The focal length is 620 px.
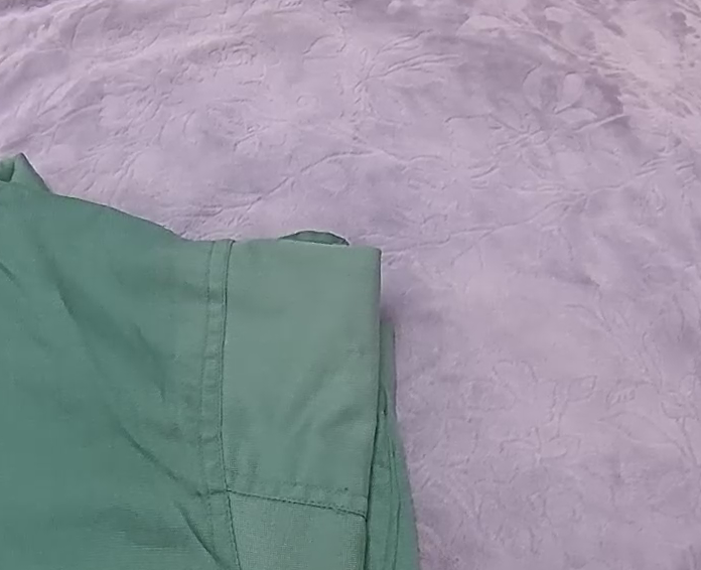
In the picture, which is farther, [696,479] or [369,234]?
[369,234]

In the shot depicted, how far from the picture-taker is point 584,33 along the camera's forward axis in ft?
1.369

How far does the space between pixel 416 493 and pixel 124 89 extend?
12.60 inches

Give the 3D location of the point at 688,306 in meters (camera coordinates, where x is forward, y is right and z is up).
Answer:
(0.314, 0.191, 0.000)

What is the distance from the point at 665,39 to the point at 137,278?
0.429 meters

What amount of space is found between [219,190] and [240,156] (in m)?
0.028

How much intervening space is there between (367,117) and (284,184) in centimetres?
7.2

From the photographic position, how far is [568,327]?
0.310 m

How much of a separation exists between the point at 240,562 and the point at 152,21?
0.386 metres

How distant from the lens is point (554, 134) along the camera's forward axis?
14.75 inches

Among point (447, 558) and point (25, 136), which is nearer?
point (447, 558)

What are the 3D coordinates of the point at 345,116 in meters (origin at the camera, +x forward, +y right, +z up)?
(0.380, 0.000, 0.107)

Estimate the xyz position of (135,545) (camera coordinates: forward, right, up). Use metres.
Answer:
(0.206, -0.081, -0.096)

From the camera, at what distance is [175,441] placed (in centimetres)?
23.0

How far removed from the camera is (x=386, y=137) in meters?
0.373

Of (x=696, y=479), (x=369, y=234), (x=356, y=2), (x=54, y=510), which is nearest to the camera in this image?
(x=54, y=510)

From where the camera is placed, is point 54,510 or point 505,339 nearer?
point 54,510

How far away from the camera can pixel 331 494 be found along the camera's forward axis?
225mm

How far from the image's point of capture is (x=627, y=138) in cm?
37.0

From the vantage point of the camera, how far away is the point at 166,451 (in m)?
0.228

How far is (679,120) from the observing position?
1.240 ft

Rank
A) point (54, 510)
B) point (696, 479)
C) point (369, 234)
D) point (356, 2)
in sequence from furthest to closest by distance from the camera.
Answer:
point (356, 2), point (369, 234), point (696, 479), point (54, 510)

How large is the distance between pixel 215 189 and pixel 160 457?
0.584ft
